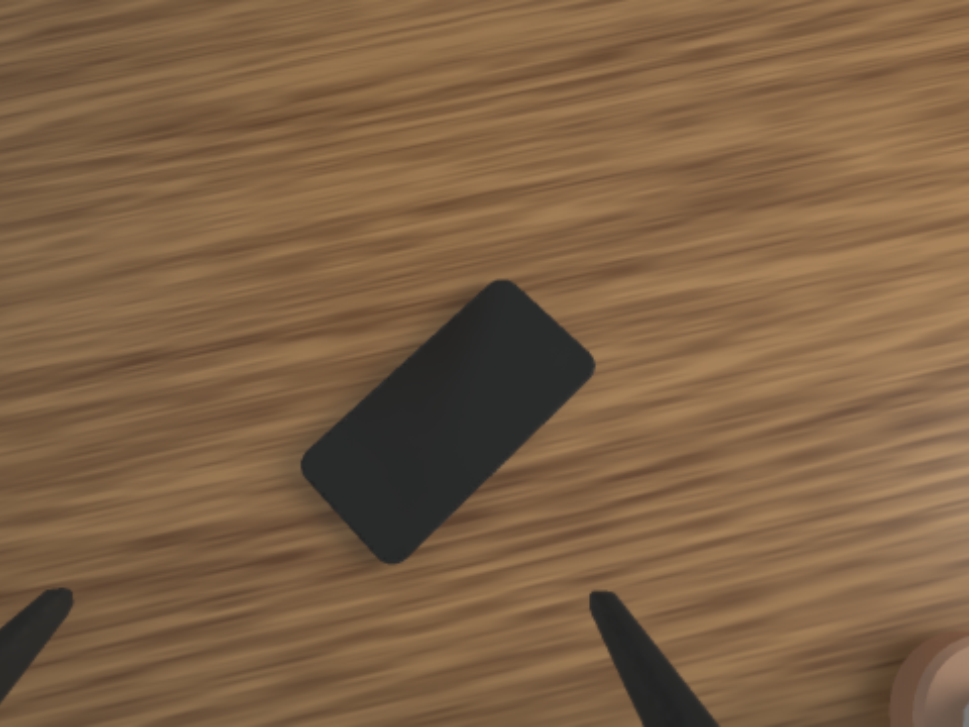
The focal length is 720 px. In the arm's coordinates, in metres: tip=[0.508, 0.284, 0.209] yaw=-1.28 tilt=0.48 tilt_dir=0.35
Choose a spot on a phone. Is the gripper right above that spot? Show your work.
Phone: at (447, 421)
Where the gripper would land: (389, 583)
Error right in the picture ≈ 0.031 m
Error up in the picture ≈ 0.084 m
Picture right, in the arm's axes = (cos(yaw), sin(yaw)) = (cos(-1.28), sin(-1.28)) = (0.287, -0.958)
Picture up, in the arm's axes = (-sin(yaw), cos(yaw)) = (0.958, 0.287)
Move = error right × picture right + error up × picture up = 0.031 × (0.287, -0.958) + 0.084 × (0.958, 0.287) = (0.089, -0.006) m
Goal = tip + move = (0.508, 0.284) + (0.089, -0.006) = (0.597, 0.278) m
Distance to move = √(0.089² + (-0.006)²) = 0.089 m
Lined up (within 0.02 m)? 0.089 ≥ 0.02, so no
